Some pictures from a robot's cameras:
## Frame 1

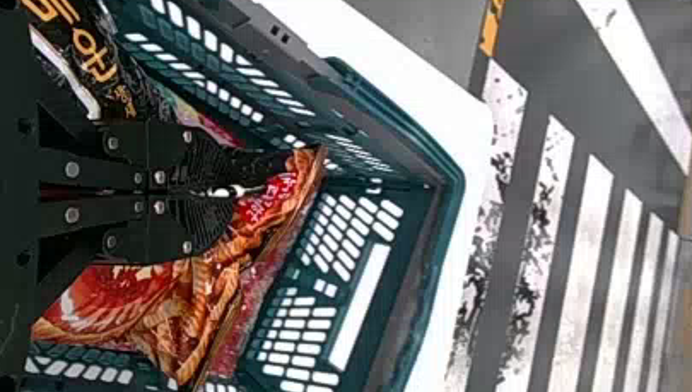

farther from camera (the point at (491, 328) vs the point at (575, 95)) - The point at (575, 95)
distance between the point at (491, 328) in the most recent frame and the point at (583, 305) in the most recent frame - 134 centimeters
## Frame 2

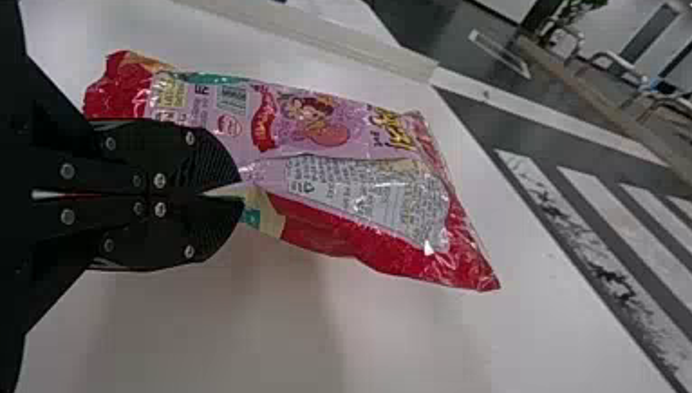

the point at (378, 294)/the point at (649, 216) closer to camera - The point at (378, 294)
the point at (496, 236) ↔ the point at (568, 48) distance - 933 centimeters
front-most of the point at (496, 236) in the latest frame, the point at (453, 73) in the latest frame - The point at (496, 236) in the latest frame
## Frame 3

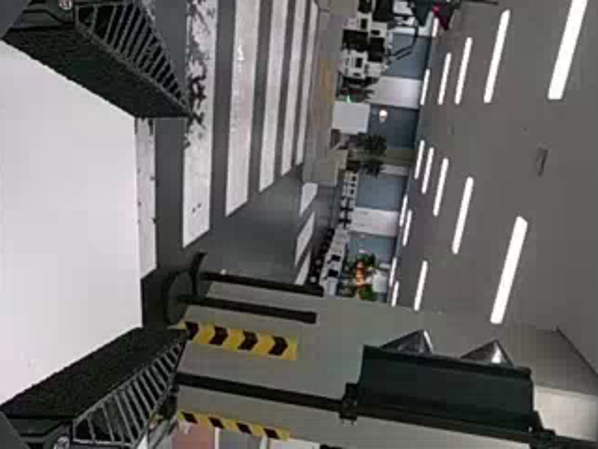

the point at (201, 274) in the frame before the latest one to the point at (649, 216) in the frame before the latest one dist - 404 centimeters
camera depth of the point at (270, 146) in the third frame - 432 centimeters
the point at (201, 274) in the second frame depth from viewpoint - 26 centimeters
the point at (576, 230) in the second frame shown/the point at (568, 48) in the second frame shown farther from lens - The point at (568, 48) in the second frame shown
